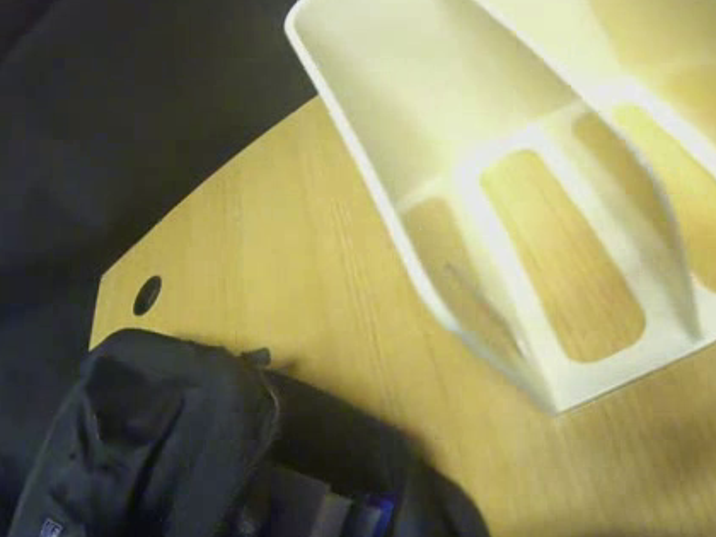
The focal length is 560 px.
- distance camera the surface at column 588, row 178
- Around 288 mm
- Out of the surface at column 357, row 306 and the surface at column 582, row 242, which is closer in?
- The surface at column 582, row 242
- How far does the bookshelf at column 660, row 99 lie from the point of view of this shot?
- Around 283 mm
- Depth reading at the surface at column 549, row 309?
- Around 263 mm
- The surface at column 558, row 471 from the surface at column 549, row 309, distance?
- Around 93 mm
- what's the real distance the bookshelf at column 660, row 99 to the surface at column 254, row 173
- Around 383 mm
